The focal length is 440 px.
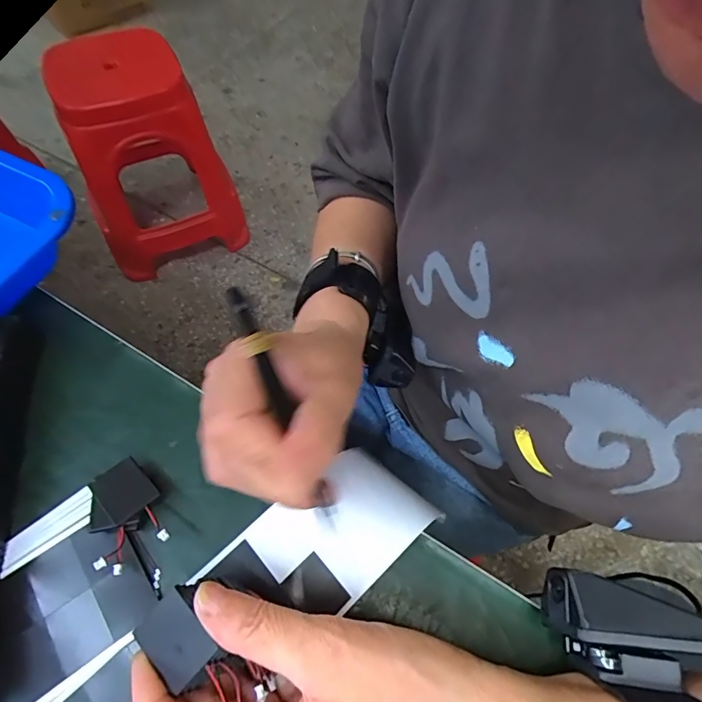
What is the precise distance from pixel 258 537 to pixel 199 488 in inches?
1.77

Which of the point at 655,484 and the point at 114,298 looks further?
the point at 114,298

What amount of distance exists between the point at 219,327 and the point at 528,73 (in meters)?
1.038

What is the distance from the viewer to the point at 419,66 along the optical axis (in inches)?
8.83

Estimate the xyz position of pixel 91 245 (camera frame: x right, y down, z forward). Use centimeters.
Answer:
(-73.6, -29.9, 126.2)

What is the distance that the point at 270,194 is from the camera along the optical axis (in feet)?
4.561

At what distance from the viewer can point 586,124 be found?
177mm

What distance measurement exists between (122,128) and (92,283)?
0.421 m

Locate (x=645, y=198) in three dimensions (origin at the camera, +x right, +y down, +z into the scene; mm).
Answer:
(112, -58, 170)

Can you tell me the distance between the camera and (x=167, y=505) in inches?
9.91

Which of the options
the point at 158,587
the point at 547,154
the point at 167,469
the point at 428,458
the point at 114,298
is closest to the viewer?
the point at 547,154

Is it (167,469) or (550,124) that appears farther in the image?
(167,469)

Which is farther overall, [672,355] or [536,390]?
[536,390]

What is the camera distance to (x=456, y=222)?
0.245 m

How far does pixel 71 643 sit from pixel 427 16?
1.137ft

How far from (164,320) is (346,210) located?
0.923m

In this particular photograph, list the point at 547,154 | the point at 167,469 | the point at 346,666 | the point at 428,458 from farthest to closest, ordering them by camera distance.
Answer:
the point at 428,458
the point at 167,469
the point at 547,154
the point at 346,666

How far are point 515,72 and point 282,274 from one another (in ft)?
3.507

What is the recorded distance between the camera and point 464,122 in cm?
21.6

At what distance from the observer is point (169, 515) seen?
0.249 m

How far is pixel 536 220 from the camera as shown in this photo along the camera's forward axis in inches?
8.16

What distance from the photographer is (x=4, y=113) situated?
1.506 metres

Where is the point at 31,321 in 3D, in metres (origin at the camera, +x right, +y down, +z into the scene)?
(-0.199, -0.018, 0.277)
